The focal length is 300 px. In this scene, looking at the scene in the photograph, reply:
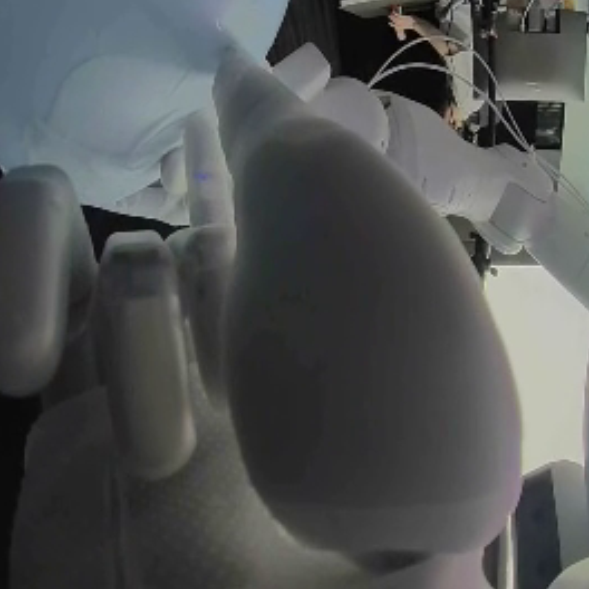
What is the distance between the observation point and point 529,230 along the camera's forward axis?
0.34 meters

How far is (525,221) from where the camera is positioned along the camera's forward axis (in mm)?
340

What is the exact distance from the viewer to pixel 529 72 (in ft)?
2.89

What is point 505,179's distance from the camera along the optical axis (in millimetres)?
334

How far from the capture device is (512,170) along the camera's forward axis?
0.34 meters

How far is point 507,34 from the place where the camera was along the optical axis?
0.86 metres

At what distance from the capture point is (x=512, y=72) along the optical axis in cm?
91.7

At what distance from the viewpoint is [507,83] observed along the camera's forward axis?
94.4cm

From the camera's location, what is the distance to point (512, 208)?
1.119ft
